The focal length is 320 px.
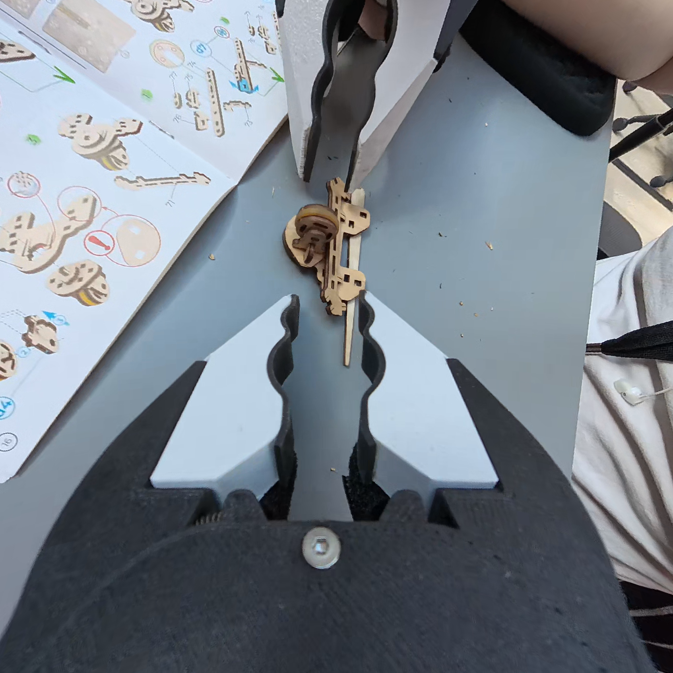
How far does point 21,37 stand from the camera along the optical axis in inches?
5.18

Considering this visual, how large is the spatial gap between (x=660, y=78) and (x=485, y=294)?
0.293 metres

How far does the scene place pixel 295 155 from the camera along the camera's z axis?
0.158m

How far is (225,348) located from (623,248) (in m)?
0.648

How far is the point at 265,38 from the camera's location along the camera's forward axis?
177 millimetres

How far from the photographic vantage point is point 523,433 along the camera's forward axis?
0.074m

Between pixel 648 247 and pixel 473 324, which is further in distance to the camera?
pixel 648 247

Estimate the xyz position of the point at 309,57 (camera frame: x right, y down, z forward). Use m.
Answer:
(-0.012, -0.123, 0.135)

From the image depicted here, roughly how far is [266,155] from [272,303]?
8.3cm

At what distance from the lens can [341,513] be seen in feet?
0.518

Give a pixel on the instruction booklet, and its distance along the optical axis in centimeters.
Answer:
(73, 150), 12.6 centimeters

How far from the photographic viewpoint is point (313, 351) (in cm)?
16.4

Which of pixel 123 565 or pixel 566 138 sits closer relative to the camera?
pixel 123 565

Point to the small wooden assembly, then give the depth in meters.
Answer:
[327,244], 0.162 meters

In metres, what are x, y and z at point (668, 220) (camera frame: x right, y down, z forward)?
(1.865, -0.663, 1.816)

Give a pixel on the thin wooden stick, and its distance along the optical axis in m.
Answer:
(349, 331), 0.170 m

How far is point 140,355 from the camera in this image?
13.4 cm

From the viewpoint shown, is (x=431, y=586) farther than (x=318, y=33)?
No

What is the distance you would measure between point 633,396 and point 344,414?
0.243m

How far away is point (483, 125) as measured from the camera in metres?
0.241

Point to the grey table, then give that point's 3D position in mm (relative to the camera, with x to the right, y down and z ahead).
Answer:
(486,199), at (108, -100, 231)
